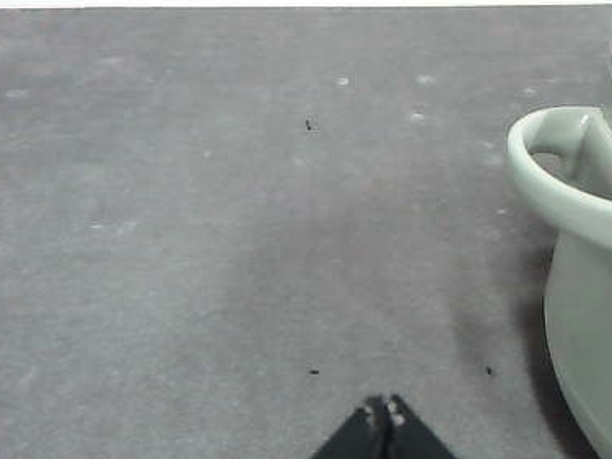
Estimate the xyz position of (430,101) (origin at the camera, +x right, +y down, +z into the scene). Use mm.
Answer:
(88, -91, 524)

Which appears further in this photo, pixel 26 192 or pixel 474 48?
pixel 474 48

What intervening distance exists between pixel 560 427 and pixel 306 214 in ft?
0.602

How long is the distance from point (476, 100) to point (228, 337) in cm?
29.4

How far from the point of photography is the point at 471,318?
0.323m

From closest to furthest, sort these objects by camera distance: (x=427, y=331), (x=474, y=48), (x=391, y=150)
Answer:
(x=427, y=331) → (x=391, y=150) → (x=474, y=48)

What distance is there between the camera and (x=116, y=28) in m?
0.665

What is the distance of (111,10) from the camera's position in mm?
705

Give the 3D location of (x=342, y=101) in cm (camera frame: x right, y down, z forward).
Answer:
(2.6, -9.0, 52.6)

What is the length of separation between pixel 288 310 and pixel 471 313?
8.2cm

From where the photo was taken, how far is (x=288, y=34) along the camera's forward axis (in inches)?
25.46

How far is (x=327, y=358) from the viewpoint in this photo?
304mm

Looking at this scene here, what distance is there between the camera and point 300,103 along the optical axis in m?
0.524

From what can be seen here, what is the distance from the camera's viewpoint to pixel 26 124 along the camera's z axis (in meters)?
0.502

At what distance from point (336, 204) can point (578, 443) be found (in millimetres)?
193

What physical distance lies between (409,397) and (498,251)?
11.4 cm

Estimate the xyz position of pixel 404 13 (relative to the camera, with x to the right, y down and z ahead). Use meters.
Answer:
(0.092, -0.199, 0.692)

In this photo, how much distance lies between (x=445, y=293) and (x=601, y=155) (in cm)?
14.1

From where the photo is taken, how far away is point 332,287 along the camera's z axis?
345 millimetres

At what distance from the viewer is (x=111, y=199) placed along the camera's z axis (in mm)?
418

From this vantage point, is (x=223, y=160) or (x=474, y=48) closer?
(x=223, y=160)

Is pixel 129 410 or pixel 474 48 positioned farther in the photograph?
pixel 474 48

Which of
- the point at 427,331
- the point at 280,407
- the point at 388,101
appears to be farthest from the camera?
the point at 388,101
